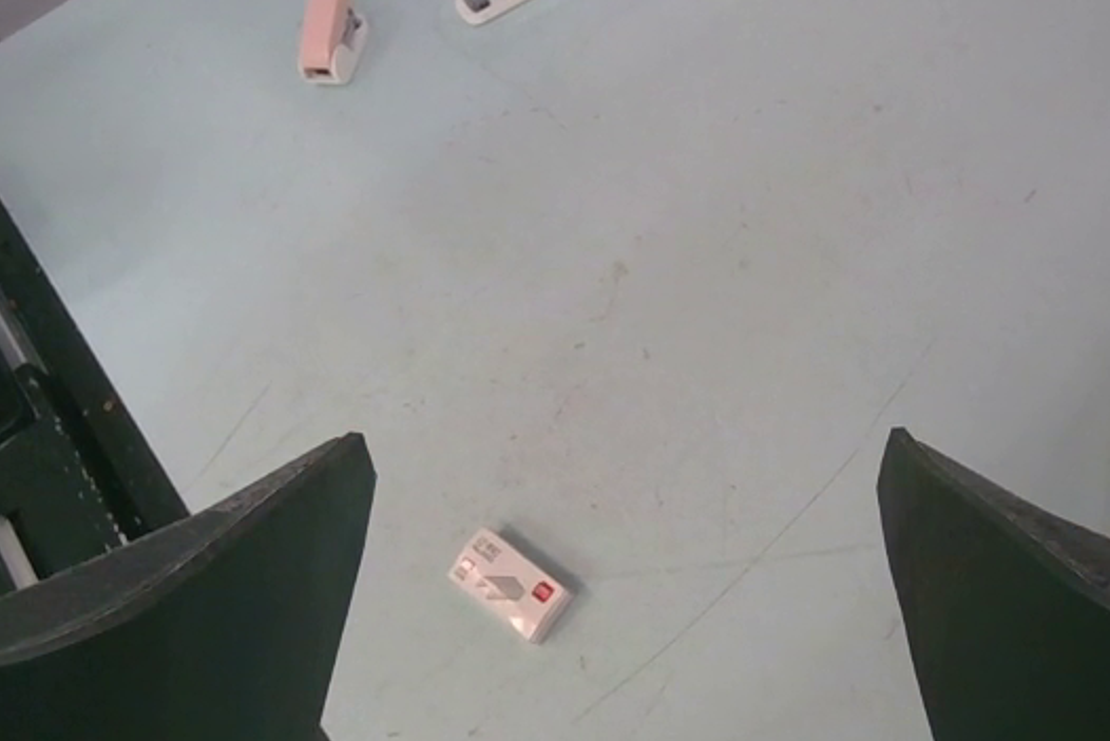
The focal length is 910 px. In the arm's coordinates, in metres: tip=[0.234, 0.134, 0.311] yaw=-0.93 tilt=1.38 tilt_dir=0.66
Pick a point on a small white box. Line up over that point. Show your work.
Small white box: at (496, 575)
Going straight down, the gripper lands at: (715, 699)
Gap right in the image ~ -0.100 m
Gap up in the image ~ 0.056 m
Image right, in the arm's axes = (cos(yaw), sin(yaw)) = (cos(-0.93), sin(-0.93)) = (0.598, -0.802)
Image up, in the arm's axes = (-sin(yaw), cos(yaw)) = (0.802, 0.598)
Move = gap right * image right + gap up * image up = -0.100 * (0.598, -0.802) + 0.056 * (0.802, 0.598) = (-0.015, 0.114) m
Goal = tip + move = (0.234, 0.134) + (-0.015, 0.114) = (0.219, 0.248) m
Length of the move = sqrt((-0.015)**2 + 0.114**2) = 0.115 m
Lined up to begin with (within 0.02 m)? 0.115 >= 0.02, so no
